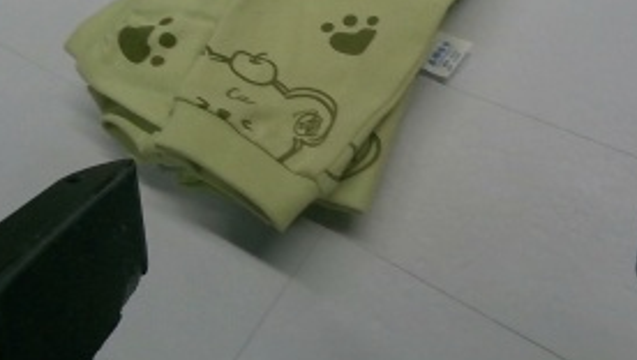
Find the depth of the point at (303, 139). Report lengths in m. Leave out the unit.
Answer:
0.211
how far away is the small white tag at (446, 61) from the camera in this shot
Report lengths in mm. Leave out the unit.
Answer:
247
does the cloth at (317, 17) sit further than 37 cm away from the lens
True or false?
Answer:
False.
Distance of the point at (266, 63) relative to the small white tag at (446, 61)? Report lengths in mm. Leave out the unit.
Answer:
90
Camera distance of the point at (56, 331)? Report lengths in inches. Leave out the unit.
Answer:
2.7
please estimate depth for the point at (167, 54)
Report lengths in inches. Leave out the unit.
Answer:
8.9
